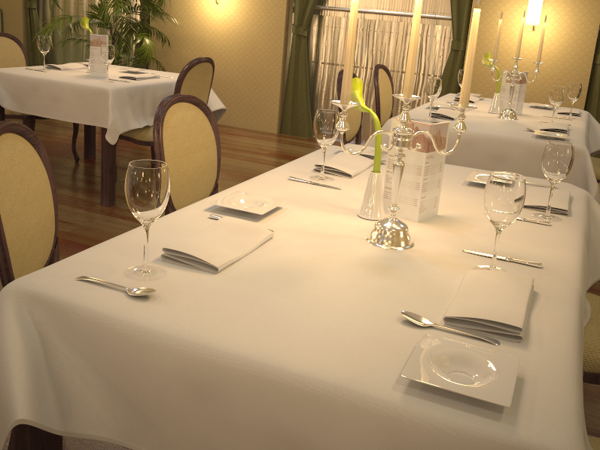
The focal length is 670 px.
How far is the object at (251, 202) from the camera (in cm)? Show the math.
Edge pixels: (221, 197), (275, 207)
Actual span: about 15.1 cm
Span in the image = sqrt((275 - 221)^2 + (207 - 197)^2) = 55 px
Depth = focal length * actual span / span in the image = 670 * 15.1 / 55 = 183.9 cm
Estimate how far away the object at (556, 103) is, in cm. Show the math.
Edge pixels: (555, 85), (552, 122)
Actual span: about 21.6 cm
Span in the image = sqrt((555 - 552)^2 + (122 - 85)^2) = 37 px
Depth = focal length * actual span / span in the image = 670 * 21.6 / 37 = 391.1 cm
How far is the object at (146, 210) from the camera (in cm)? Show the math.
Edge pixels: (148, 159), (146, 281)
Actual span: about 24.1 cm
Span in the image = sqrt((148 - 146)^2 + (281 - 159)^2) = 122 px
Depth = focal length * actual span / span in the image = 670 * 24.1 / 122 = 132.4 cm
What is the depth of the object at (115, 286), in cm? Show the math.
Edge pixels: (75, 278), (153, 292)
Actual span: about 15.1 cm
Span in the image = sqrt((153 - 75)^2 + (292 - 278)^2) = 79 px
Depth = focal length * actual span / span in the image = 670 * 15.1 / 79 = 128.1 cm
